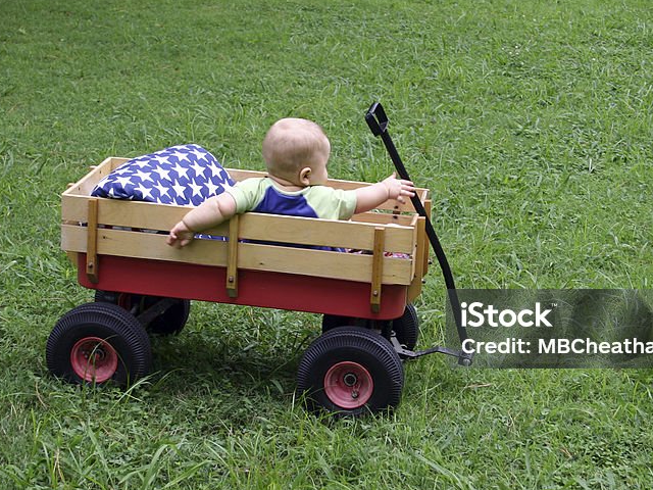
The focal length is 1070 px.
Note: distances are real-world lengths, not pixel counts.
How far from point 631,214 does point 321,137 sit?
8.49ft

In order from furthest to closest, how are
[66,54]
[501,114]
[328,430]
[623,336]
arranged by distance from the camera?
[66,54] > [501,114] > [623,336] > [328,430]

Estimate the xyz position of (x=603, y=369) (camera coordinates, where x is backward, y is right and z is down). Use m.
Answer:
(-4.41, 1.14, 0.51)

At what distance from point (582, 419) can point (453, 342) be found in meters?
0.83

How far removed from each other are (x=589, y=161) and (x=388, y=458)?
3.55 m

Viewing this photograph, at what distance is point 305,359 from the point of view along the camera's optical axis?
13.3 ft

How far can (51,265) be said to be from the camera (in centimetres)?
530

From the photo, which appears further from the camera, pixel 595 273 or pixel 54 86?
pixel 54 86

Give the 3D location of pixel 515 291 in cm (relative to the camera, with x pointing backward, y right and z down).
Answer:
(-511, 90, 22)

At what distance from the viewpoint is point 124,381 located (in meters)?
4.23

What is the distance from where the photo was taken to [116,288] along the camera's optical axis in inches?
166

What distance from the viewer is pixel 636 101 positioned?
788 cm

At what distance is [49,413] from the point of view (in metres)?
4.00

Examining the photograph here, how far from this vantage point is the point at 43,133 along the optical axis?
7.31 m

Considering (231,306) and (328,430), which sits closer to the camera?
(328,430)

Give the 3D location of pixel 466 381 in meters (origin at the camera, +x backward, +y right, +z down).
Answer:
(-4.37, 0.57, 0.55)

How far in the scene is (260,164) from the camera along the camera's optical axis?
6.71 m

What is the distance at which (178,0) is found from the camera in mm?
11205

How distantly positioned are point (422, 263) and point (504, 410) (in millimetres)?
643

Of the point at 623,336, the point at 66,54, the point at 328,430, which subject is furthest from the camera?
the point at 66,54

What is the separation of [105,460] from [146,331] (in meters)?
0.68

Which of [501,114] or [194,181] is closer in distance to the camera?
[194,181]

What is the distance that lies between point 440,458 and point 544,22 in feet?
23.1
